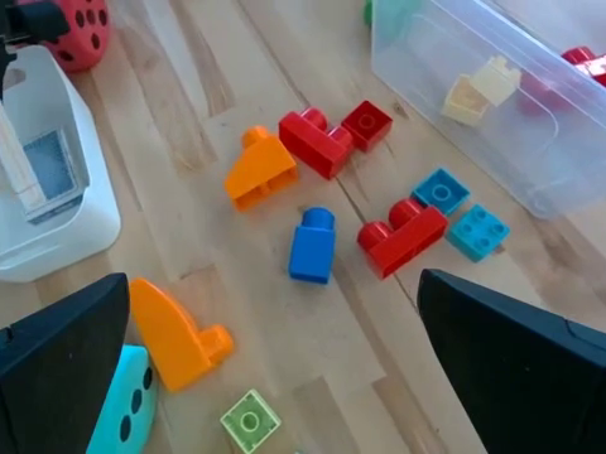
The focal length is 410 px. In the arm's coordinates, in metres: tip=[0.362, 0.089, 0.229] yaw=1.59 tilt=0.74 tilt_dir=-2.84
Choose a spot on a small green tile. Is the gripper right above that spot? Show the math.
Small green tile: pixel (248, 418)
Going straight down, the gripper lands at: (331, 347)
Error right in the image ≈ -0.062 m
Error up in the image ≈ -0.051 m
Image right, in the arm's axes = (cos(yaw), sin(yaw)) = (cos(1.59), sin(1.59)) = (-0.019, 1.000)
Image up, in the arm's axes = (-sin(yaw), cos(yaw)) = (-1.000, -0.019)
Move = error right × image right + error up × image up = -0.062 × (-0.019, 1.000) + (-0.051) × (-1.000, -0.019) = (0.052, -0.061) m
Target = tip + move = (0.362, 0.089) + (0.052, -0.061) = (0.414, 0.028) m
Distance to move = √(0.052² + (-0.061)²) = 0.080 m
Lined up (within 0.02 m)? 0.080 ≥ 0.02, so no
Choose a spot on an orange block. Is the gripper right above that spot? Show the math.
Orange block: pixel (263, 164)
Going straight down, the gripper lands at: (331, 347)
Error right in the image ≈ -0.046 m
Error up in the image ≈ 0.150 m
Image right, in the arm's axes = (cos(yaw), sin(yaw)) = (cos(1.59), sin(1.59)) = (-0.019, 1.000)
Image up, in the arm's axes = (-sin(yaw), cos(yaw)) = (-1.000, -0.019)
Move = error right × image right + error up × image up = -0.046 × (-0.019, 1.000) + 0.150 × (-1.000, -0.019) = (-0.149, -0.049) m
Target = tip + move = (0.362, 0.089) + (-0.149, -0.049) = (0.213, 0.040) m
Distance to move = √((-0.149)² + (-0.049)²) = 0.157 m
Lined up (within 0.02 m)? 0.157 ≥ 0.02, so no
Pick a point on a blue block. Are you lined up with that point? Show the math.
Blue block: pixel (311, 244)
Going straight down, the gripper lands at: (331, 347)
Error right in the image ≈ -0.010 m
Error up in the image ≈ 0.077 m
Image right, in the arm's axes = (cos(yaw), sin(yaw)) = (cos(1.59), sin(1.59)) = (-0.019, 1.000)
Image up, in the arm's axes = (-sin(yaw), cos(yaw)) = (-1.000, -0.019)
Move = error right × image right + error up × image up = -0.010 × (-0.019, 1.000) + 0.077 × (-1.000, -0.019) = (-0.077, -0.011) m
Target = tip + move = (0.362, 0.089) + (-0.077, -0.011) = (0.285, 0.078) m
Distance to move = √((-0.077)² + (-0.011)²) = 0.078 m
Lined up (within 0.02 m)? 0.078 ≥ 0.02, so no
